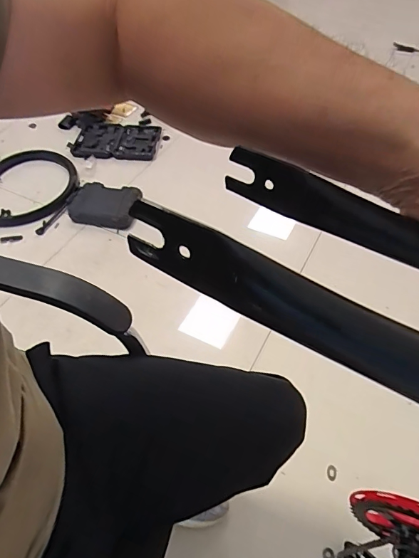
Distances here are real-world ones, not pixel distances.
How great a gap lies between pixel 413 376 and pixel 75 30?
0.871 feet

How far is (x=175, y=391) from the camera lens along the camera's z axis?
554 mm

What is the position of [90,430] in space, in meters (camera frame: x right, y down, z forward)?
(-0.146, 0.186, 0.496)

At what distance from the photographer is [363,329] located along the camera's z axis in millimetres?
151

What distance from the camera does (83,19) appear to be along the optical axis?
0.248m

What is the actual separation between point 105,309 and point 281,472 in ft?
2.295

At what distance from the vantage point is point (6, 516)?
0.311 m

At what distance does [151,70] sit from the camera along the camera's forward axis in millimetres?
265

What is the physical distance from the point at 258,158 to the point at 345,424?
0.953 m

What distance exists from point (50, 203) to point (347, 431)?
4.205 ft

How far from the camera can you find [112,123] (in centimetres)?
187.8

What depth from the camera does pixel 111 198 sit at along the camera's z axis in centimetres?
152.1

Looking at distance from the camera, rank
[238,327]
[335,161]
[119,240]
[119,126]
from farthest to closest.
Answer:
[119,126] > [119,240] > [238,327] > [335,161]

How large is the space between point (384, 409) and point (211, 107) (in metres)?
0.964

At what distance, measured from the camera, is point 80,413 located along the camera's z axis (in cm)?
49.5

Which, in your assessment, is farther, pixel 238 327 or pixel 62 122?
pixel 62 122

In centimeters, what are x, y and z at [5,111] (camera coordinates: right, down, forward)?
(-13.6, -11.1, 26.8)

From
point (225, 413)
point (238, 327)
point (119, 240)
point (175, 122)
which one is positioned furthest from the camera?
point (119, 240)

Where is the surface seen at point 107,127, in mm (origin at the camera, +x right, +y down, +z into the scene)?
(-464, -691, 1842)

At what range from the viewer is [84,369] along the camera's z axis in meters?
0.527

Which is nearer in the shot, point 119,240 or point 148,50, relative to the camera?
point 148,50

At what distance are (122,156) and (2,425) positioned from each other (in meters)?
1.599
